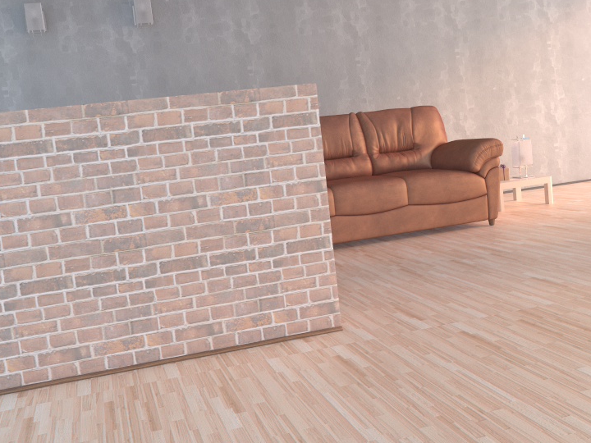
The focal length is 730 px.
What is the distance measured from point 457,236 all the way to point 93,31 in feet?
11.5

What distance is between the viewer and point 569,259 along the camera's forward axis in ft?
13.2

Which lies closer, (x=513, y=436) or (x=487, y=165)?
(x=513, y=436)

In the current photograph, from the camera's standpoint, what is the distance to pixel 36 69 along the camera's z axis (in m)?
6.10

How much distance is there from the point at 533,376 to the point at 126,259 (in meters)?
1.56

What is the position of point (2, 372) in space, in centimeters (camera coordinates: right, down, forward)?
(-111, 57, 277)

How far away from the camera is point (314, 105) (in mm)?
3014

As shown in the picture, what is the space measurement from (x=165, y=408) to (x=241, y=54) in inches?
183

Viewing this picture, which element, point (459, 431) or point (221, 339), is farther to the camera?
point (221, 339)

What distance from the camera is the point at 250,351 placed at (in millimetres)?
2977

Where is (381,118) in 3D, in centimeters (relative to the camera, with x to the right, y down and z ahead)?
(71, -85, 598)

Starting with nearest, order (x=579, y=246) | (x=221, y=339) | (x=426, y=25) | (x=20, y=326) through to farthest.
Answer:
1. (x=20, y=326)
2. (x=221, y=339)
3. (x=579, y=246)
4. (x=426, y=25)

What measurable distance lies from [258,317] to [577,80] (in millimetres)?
5799

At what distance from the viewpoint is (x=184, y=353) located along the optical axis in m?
2.96

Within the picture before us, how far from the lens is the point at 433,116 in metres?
6.09

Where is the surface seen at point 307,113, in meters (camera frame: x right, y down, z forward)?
(0.05, -0.45, 3.01)

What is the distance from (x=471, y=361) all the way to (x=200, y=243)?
3.74 feet

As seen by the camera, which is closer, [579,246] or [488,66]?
[579,246]

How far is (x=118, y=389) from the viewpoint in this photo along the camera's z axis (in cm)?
269

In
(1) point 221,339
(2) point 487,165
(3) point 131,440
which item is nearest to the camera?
(3) point 131,440

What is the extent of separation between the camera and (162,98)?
9.32 ft

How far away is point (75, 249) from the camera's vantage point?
9.19ft

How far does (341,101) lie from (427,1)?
1317mm
